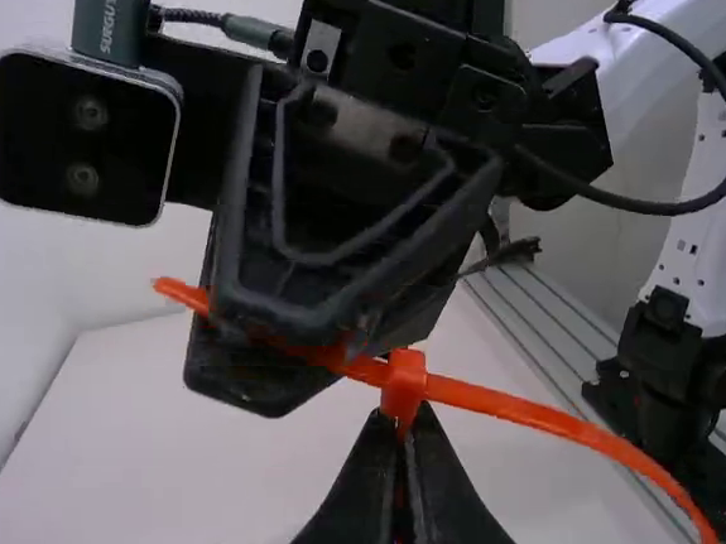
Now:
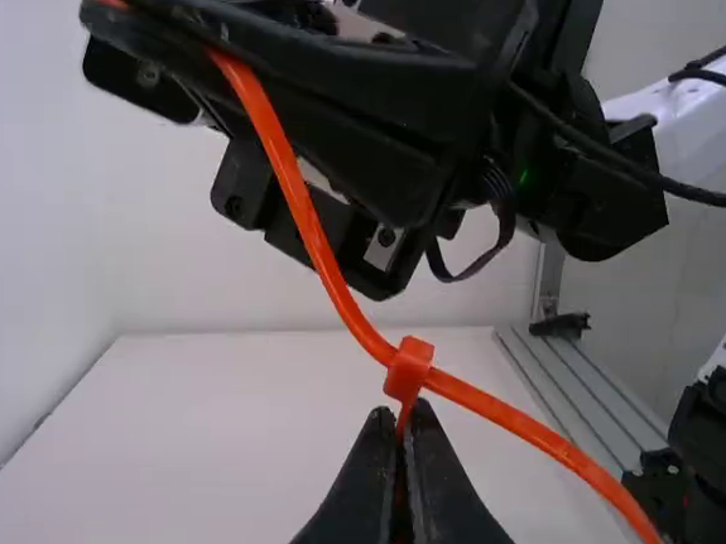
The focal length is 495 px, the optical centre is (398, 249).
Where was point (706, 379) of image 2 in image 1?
[646, 298]
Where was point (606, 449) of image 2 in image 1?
[566, 365]
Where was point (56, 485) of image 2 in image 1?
[53, 488]
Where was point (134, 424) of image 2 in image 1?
[118, 416]
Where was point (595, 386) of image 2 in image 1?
[551, 307]
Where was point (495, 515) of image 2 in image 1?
[474, 440]
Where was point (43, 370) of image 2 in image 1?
[11, 381]
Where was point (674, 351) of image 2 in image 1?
[621, 258]
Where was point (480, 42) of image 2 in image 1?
moved
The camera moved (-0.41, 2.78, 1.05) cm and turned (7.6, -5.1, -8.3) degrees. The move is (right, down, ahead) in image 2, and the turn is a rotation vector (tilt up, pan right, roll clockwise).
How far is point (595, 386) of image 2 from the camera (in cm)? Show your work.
Match in image 1: (551, 307)
Lens distortion: small
Corrected for the turn = (551, 307) rotated by (-7.6, 5.1, 8.3) degrees = (590, 404)
Disparity in y = 404 - 386 = 18 px
Pixels from centre = 404 - 249 = 155 px
Depth = (focal length × move down - pixels from centre × move ahead) / disparity = (495 × 2.78 - 155 × 1.05) / 18 = (1376.1 - 162.75) / 18 = 1213.35 / 18 = 67.4 cm
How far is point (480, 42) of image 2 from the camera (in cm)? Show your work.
Match in image 1: it moved, so can't triangulate
Estimated depth ≈ 13.1 cm
